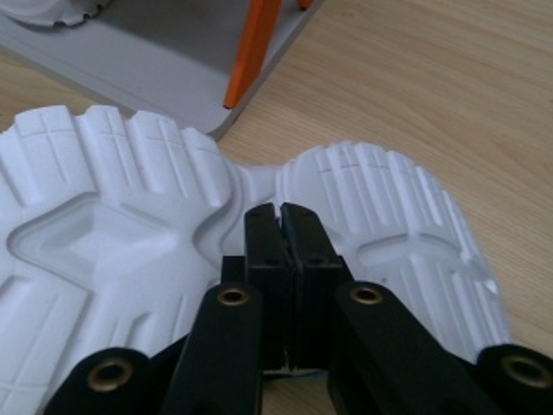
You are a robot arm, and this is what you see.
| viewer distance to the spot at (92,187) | 0.079 metres |
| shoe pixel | (140,234) |
